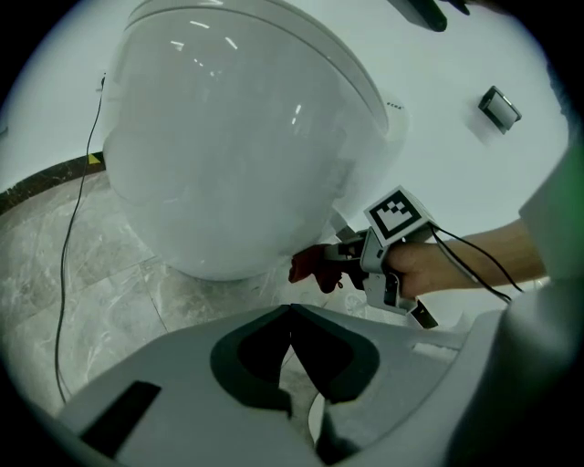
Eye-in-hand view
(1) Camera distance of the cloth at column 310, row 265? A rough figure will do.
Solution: ~28 centimeters
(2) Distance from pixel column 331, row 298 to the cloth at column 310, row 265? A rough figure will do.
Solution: ~25 centimeters
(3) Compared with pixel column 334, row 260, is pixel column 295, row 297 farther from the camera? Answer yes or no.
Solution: yes
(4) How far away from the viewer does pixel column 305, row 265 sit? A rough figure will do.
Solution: ~28 centimeters
